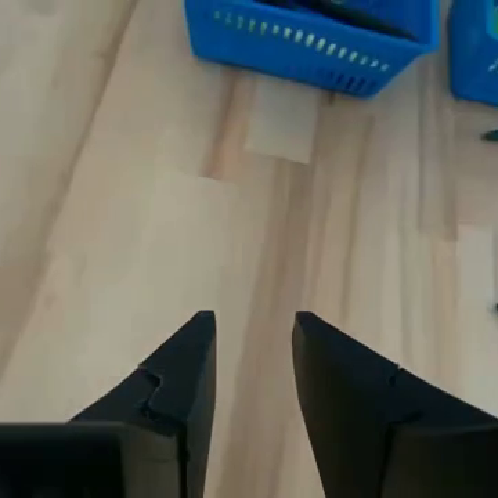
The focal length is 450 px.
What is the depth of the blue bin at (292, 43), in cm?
26.7
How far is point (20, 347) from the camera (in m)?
0.217
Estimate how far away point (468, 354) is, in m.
0.243
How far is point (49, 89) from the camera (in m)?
0.276
